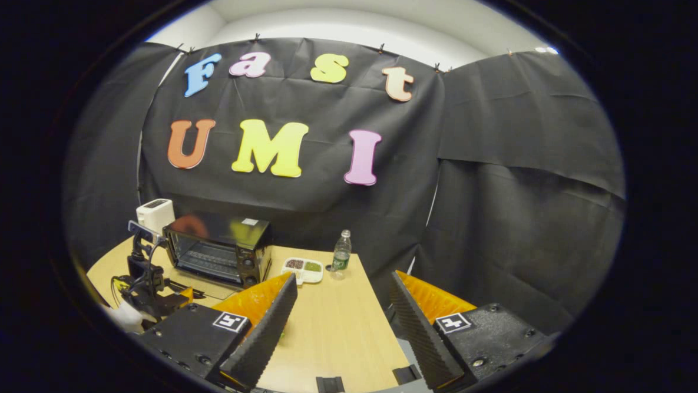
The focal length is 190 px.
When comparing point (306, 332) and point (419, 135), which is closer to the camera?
point (306, 332)

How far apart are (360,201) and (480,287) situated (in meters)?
0.67

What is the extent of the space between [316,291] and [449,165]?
832 mm

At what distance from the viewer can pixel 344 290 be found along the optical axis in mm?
581

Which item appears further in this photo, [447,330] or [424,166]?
[424,166]

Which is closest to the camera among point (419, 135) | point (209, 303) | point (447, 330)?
point (447, 330)

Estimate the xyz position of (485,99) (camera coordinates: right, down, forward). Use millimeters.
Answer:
(612, -496, 567)

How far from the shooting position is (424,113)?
2.742ft

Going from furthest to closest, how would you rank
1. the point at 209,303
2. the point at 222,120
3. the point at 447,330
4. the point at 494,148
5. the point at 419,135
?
the point at 419,135, the point at 222,120, the point at 494,148, the point at 209,303, the point at 447,330

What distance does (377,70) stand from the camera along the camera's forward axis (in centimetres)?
77.6

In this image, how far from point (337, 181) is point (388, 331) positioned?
67.3 cm

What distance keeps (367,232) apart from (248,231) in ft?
1.79

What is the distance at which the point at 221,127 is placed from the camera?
677 millimetres

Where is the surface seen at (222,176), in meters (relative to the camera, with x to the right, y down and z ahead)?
(-0.569, -0.107, 0.715)

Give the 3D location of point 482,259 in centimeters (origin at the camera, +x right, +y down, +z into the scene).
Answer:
(50.8, 26.5, 55.1)

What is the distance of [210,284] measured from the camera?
0.43m

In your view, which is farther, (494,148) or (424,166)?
(424,166)

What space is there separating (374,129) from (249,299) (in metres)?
0.84

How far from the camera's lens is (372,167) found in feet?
2.71

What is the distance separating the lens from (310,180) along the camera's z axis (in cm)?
79.7

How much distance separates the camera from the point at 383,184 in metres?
0.86

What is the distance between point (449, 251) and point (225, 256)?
3.052 feet

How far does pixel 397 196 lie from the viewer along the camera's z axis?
886 millimetres
